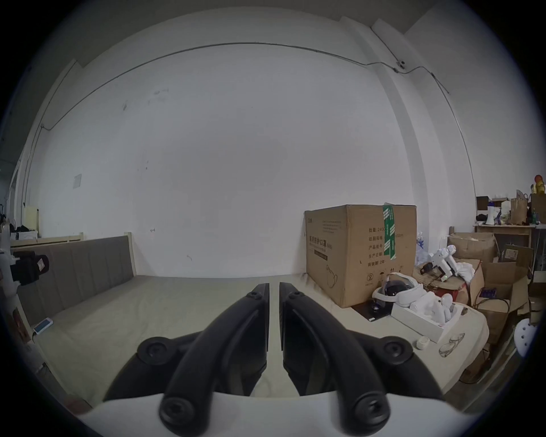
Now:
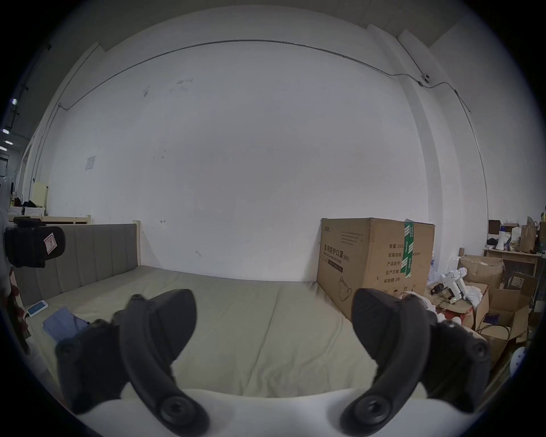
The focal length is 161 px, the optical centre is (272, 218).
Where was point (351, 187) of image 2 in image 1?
[331, 178]
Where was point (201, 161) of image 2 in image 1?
[183, 168]
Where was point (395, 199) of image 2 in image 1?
[377, 185]
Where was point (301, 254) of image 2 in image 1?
[288, 248]
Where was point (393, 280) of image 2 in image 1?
[377, 263]
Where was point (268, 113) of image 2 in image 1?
[243, 114]
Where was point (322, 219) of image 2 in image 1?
[305, 212]
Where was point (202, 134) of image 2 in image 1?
[182, 142]
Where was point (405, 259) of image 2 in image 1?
[387, 241]
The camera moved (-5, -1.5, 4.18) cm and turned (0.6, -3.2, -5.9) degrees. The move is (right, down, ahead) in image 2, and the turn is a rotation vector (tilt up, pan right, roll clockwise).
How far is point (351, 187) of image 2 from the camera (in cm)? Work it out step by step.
In image 1: (331, 178)
Lens distortion: too large to triangulate
Estimated depth ≈ 123.0 cm
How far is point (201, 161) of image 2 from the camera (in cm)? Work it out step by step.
In image 1: (183, 168)
Lens distortion: too large to triangulate
Estimated depth ≈ 114.8 cm
